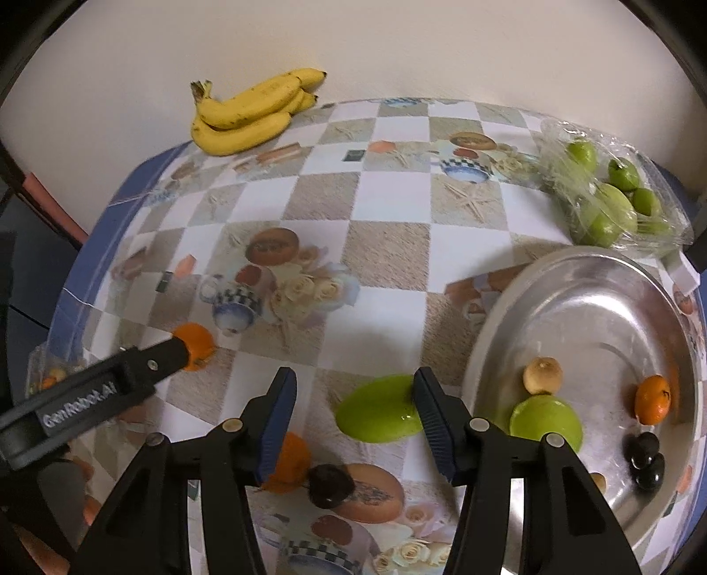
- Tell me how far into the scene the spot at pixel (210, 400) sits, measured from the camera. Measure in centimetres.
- ~18.0 centimetres.
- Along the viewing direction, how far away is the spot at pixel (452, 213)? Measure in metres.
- ~0.206 metres.
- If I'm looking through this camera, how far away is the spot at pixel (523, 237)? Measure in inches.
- ~7.3 inches.
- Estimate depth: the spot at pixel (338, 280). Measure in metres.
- ~0.200 metres.
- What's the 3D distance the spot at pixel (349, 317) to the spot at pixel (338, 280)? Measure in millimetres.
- ~31 millimetres.
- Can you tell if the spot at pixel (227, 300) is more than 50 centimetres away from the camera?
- No.
